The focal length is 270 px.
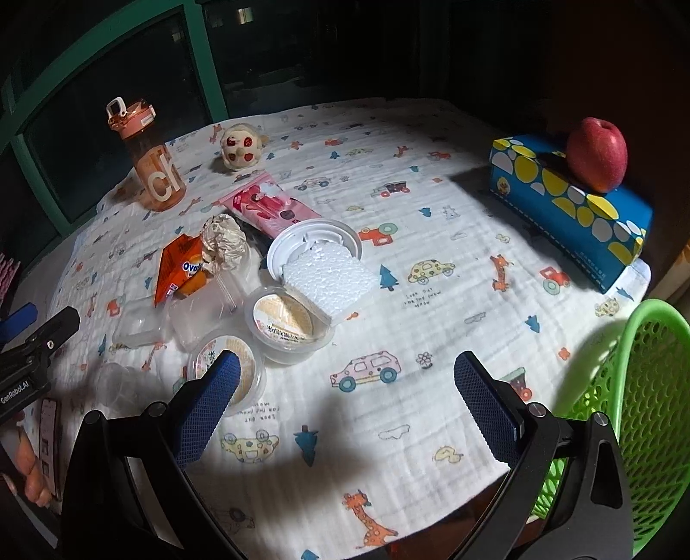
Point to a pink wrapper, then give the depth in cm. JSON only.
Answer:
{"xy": [270, 207], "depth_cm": 31.6}

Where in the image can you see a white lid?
(313,238)

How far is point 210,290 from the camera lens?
0.219 metres

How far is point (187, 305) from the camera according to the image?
0.695ft

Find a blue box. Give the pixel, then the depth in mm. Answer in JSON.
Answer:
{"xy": [569, 207], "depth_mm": 204}

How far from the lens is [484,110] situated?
0.539m

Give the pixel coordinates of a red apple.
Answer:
[597, 153]

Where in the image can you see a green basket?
(630, 409)

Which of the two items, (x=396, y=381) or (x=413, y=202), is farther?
(x=413, y=202)

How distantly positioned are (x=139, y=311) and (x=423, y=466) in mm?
343

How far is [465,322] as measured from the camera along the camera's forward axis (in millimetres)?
213

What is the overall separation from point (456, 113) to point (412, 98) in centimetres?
16.3

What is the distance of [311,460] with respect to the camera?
15.4cm

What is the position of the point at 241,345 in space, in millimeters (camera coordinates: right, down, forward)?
(-77, 49, 179)

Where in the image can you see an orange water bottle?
(151,157)

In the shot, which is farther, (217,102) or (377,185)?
(217,102)

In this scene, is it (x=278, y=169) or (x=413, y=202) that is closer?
(x=413, y=202)

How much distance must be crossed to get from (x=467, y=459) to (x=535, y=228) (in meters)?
0.282

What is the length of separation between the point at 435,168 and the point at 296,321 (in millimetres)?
324

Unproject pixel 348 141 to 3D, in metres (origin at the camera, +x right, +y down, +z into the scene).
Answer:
(0.002, -0.265, 0.468)

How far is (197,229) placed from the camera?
1.119 feet

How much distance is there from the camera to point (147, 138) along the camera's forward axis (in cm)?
29.9

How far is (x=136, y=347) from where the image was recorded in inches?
8.80
